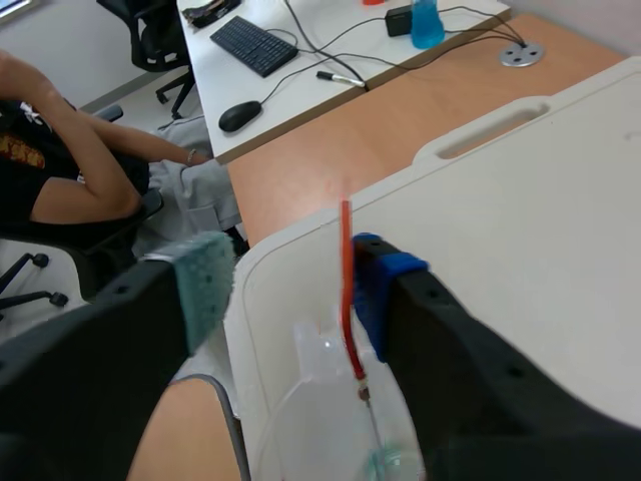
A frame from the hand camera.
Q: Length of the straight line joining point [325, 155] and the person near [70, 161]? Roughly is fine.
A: The person near [70, 161] lies at a distance from point [325, 155] of about 58 cm.
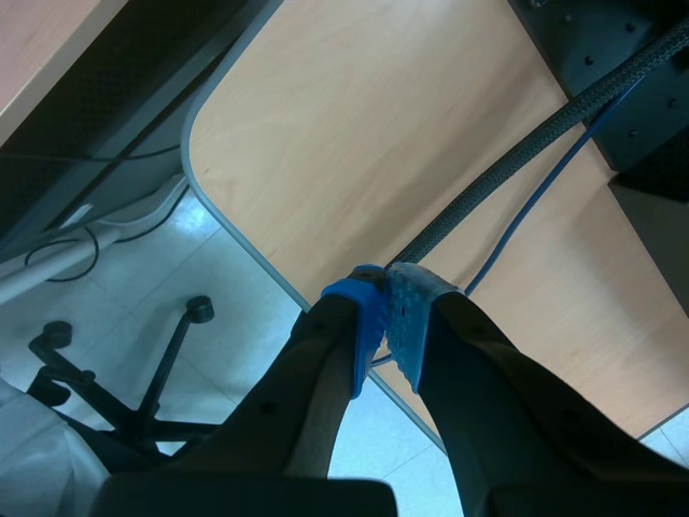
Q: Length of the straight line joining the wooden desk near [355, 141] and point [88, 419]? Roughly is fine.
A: Point [88, 419] lies at a distance from the wooden desk near [355, 141] of about 111 cm.
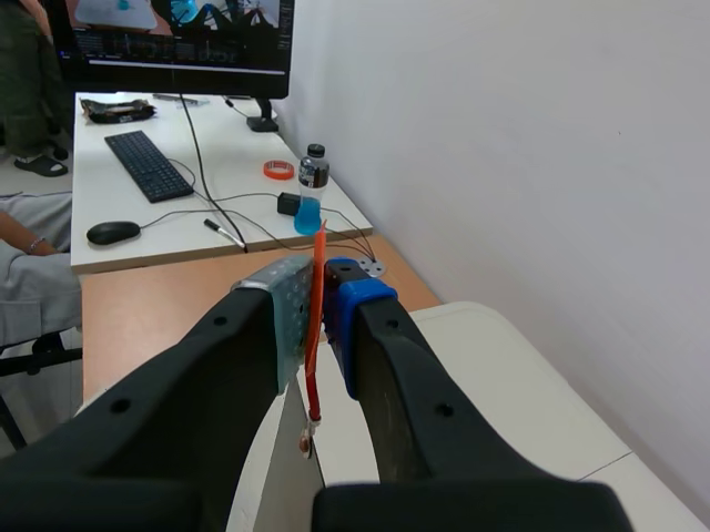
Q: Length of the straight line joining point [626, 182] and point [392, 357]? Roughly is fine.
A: Point [392, 357] lies at a distance from point [626, 182] of about 62 cm.
